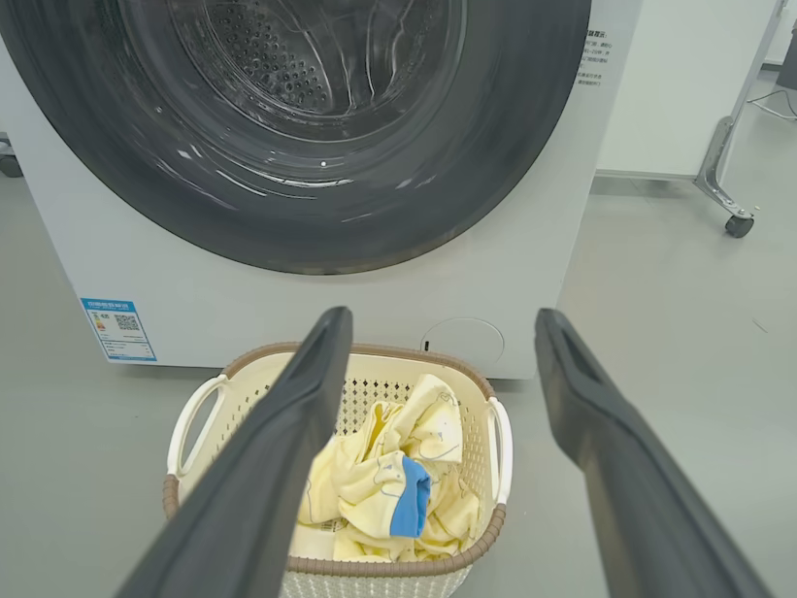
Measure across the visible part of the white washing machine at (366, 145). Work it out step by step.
Actual size ≈ 57.3 cm
Opposite edges: (13, 145), (599, 145)
Size in the image = 599 - 13 = 586 px
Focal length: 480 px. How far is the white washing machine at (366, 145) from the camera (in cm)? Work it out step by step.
Distance from the camera = focal length * actual size / size in the image = 480 * 57.3 / 586 = 46.9 cm
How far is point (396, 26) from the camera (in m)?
0.43
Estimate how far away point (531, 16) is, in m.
0.38
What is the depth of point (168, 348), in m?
0.61
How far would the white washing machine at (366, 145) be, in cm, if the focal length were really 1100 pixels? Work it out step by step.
Distance from the camera = focal length * actual size / size in the image = 1100 * 57.3 / 586 = 107.6 cm
